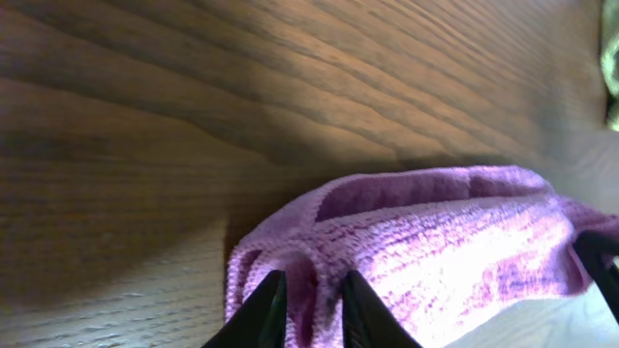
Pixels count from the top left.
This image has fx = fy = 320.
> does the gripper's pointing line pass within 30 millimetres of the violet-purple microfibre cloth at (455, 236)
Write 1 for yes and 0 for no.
0
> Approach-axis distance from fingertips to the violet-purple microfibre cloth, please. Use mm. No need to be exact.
42
